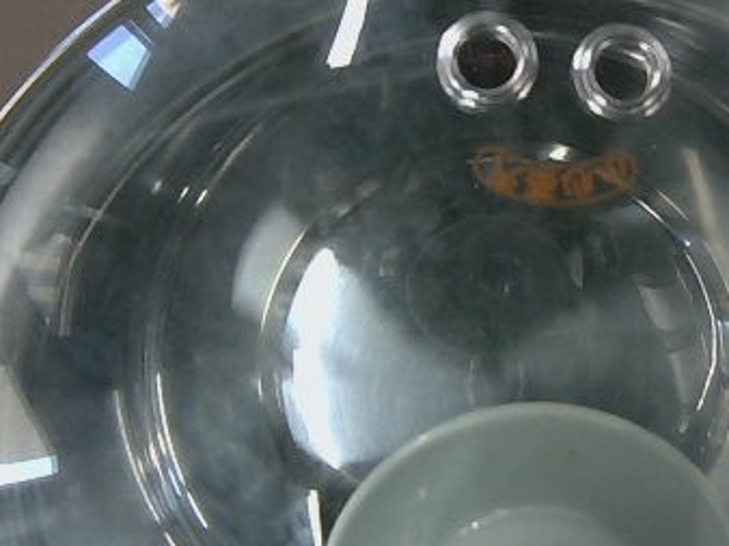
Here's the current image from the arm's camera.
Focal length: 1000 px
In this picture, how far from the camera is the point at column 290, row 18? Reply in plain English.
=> Maybe 18.3 cm.
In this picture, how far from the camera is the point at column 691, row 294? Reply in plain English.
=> Maybe 24.5 cm.
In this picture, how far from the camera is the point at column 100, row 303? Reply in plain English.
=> Maybe 21.1 cm.
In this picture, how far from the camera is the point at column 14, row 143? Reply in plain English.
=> Maybe 18.0 cm.
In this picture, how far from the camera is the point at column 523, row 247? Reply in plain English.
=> Maybe 24.3 cm.
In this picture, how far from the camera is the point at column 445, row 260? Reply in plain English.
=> Maybe 24.3 cm.
